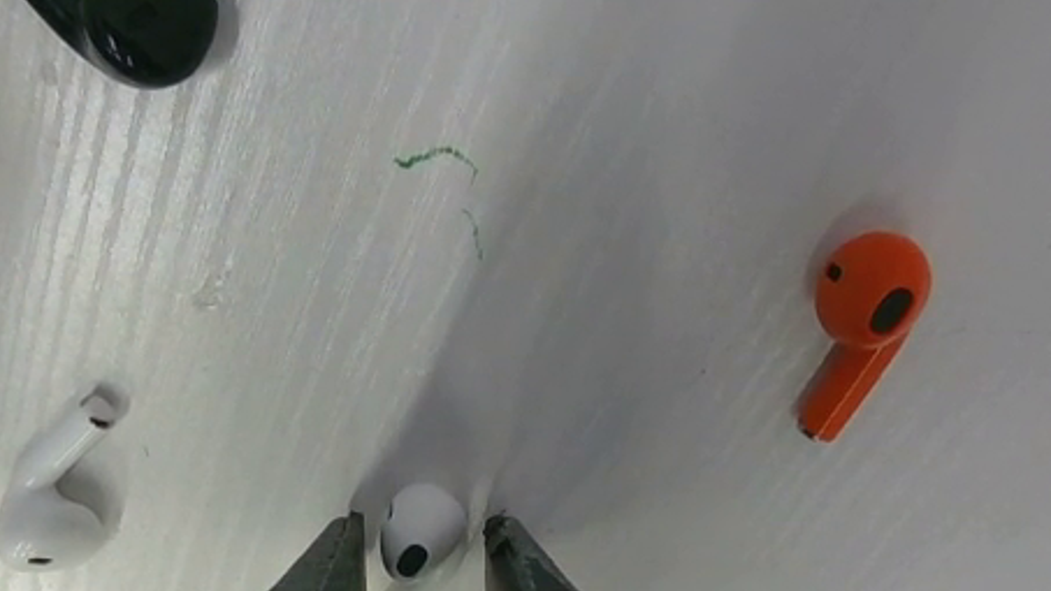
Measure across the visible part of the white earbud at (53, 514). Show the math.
Physical size ≈ 2.4 cm
Edge pixels: (49, 568), (61, 420)
Size in pixels = √((61 - 49)² + (568 - 420)²) = 148 px
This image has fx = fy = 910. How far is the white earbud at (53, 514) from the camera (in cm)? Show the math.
Distance from the camera = focal length · physical size / size in pixels = 910 · 2.4 / 148 = 14.8 cm
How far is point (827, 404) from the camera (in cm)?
13.2
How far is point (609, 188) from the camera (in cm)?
12.3
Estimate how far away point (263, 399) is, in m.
0.141
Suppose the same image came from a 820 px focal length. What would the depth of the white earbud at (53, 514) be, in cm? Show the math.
Distance from the camera = focal length · physical size / size in pixels = 820 · 2.4 / 148 = 13.3 cm
